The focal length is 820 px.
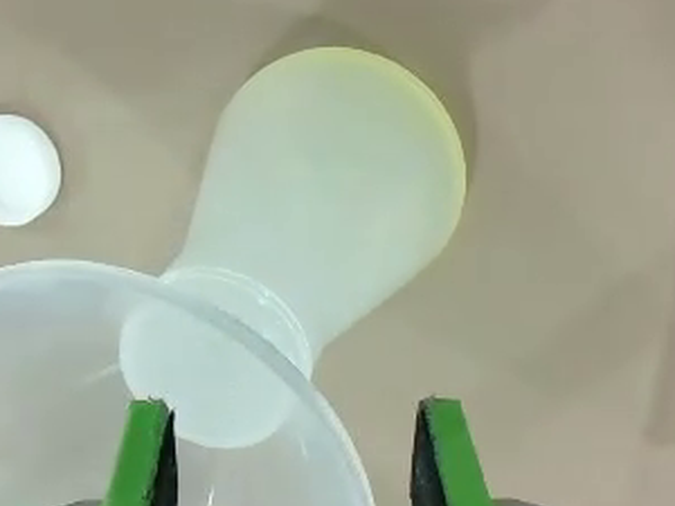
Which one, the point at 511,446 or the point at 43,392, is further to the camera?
the point at 511,446

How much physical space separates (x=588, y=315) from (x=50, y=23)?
0.27 meters

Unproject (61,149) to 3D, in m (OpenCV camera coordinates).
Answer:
(-0.128, -0.048, 0.364)

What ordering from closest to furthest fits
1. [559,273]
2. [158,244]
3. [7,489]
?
[7,489], [559,273], [158,244]

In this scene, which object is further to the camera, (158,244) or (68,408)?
(158,244)

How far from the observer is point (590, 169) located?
32.1 cm

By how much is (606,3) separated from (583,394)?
17.4 centimetres

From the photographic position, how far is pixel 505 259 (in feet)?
1.13

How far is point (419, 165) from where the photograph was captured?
29.8 cm

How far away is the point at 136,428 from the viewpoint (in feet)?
0.46

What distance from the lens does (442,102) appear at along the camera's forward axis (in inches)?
12.64

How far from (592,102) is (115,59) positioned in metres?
0.20

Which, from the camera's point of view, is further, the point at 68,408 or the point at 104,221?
the point at 104,221

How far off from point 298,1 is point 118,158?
0.11m

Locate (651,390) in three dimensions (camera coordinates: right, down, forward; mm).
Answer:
(144, 63, 354)

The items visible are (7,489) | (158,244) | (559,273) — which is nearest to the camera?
(7,489)

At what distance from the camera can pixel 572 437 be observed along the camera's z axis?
37.2 centimetres

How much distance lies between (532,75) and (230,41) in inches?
4.86

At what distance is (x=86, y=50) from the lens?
0.34m

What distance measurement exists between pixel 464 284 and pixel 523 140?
0.07 m

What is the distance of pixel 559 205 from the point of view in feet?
1.08

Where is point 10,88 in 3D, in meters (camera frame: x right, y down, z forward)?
(-0.153, -0.077, 0.358)

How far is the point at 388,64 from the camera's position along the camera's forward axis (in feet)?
1.02
